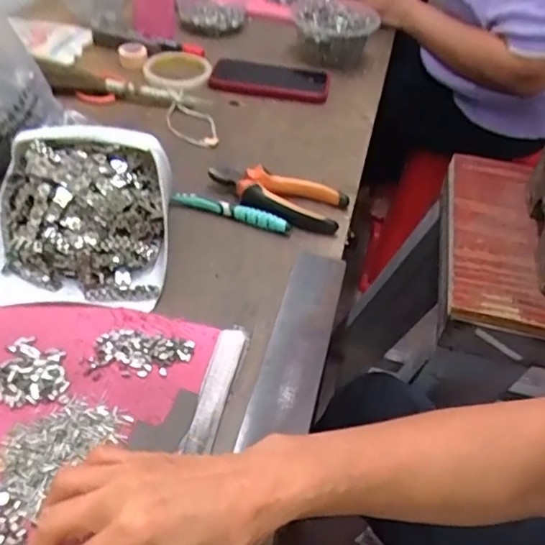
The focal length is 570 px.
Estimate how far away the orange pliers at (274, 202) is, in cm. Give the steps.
Edges: (220, 168), (345, 209)
Actual size across the line of sight ≈ 14.2 cm
Size in the image = √((345 − 220)² + (209 − 168)²) = 132 px
Distance = focal length × actual size ÷ size in the image = 570 × 14.2 ÷ 132 = 61.3 cm
